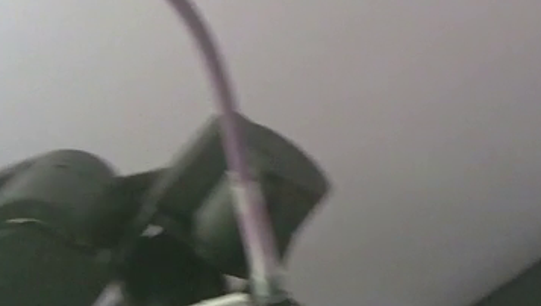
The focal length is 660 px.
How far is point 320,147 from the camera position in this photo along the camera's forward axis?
74.8 centimetres

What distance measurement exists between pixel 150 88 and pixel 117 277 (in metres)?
0.399

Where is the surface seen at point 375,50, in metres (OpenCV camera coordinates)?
(0.119, -0.116, 0.734)

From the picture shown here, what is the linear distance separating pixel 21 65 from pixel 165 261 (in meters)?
0.421

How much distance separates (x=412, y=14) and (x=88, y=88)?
354 millimetres

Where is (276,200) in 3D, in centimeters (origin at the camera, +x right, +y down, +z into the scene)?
(0.4, 2.2, 31.6)

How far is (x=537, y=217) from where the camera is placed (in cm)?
82.8

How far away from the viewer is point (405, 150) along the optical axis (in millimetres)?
770

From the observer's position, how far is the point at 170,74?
70.0cm

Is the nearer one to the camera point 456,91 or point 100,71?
point 100,71

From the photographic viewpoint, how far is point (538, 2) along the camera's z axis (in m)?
0.758

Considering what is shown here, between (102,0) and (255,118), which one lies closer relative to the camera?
(102,0)

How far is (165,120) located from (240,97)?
0.079 metres

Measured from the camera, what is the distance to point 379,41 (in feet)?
2.403

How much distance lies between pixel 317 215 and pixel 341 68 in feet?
0.559

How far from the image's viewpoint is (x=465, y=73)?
0.761 metres

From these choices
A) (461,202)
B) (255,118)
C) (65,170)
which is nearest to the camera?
(65,170)

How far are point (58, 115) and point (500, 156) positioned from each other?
505 millimetres

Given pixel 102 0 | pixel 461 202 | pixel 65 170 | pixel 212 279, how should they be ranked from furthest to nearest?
pixel 461 202 > pixel 102 0 > pixel 65 170 > pixel 212 279

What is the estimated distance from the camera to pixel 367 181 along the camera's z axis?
2.522ft

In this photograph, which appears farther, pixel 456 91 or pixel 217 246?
pixel 456 91

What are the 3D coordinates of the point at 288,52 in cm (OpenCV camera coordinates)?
(2.1, -11.0, 71.6)

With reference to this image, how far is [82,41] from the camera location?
0.677 meters
